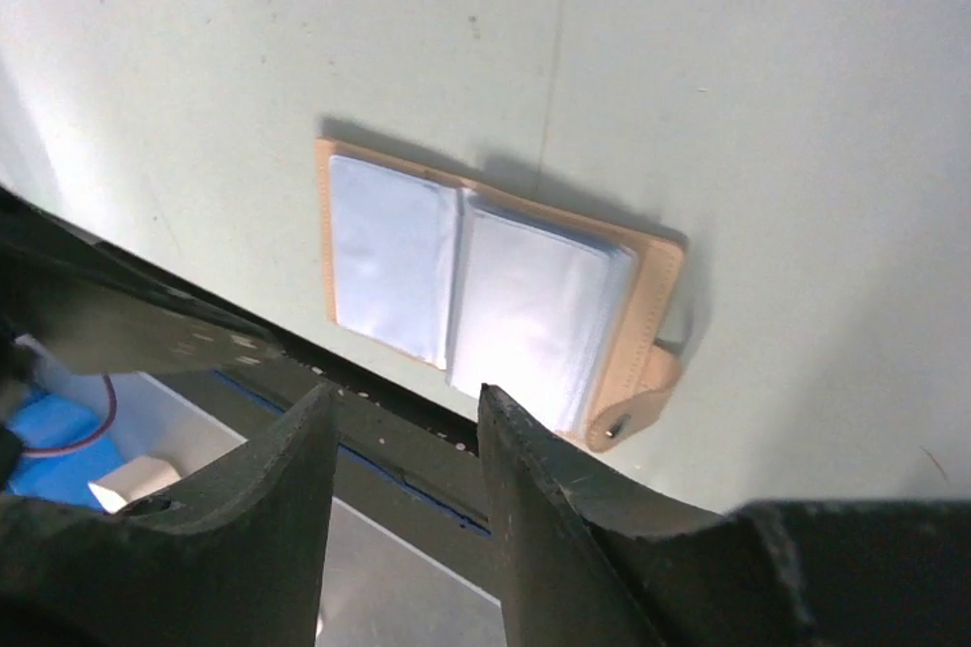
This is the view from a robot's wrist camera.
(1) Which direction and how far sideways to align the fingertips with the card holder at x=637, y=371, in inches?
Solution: 3.4 in to the right
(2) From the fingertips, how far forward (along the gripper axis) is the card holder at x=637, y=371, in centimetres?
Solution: approximately 4.5 cm
